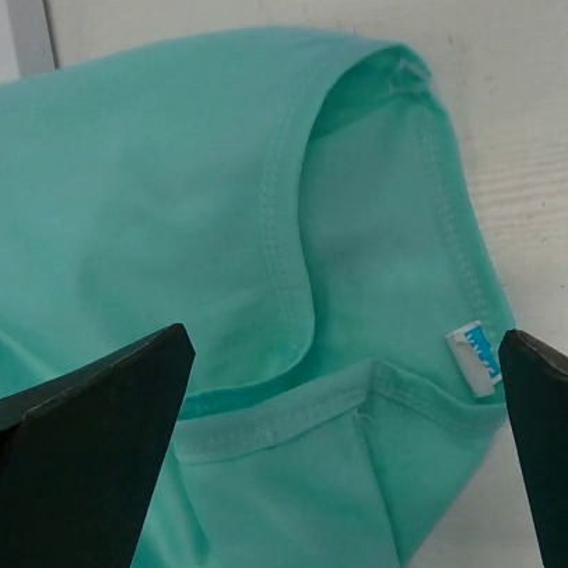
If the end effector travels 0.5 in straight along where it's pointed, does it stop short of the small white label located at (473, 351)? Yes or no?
yes
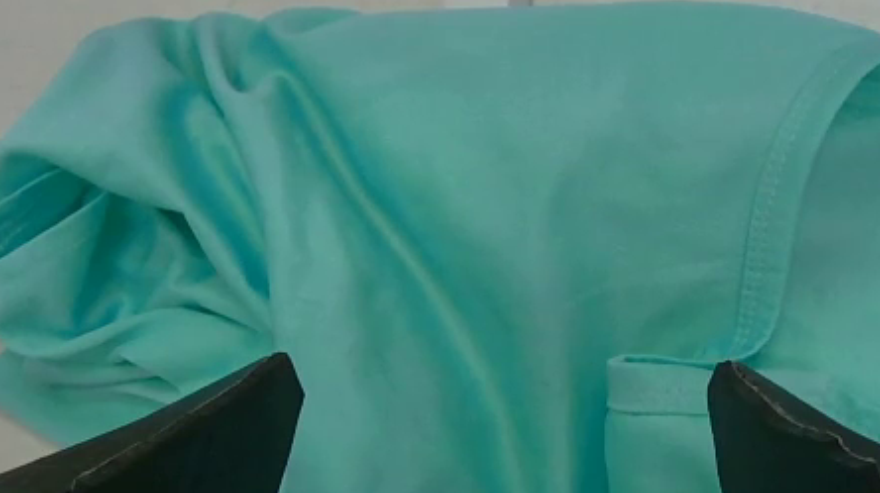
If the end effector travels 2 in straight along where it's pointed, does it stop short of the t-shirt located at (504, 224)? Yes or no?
yes
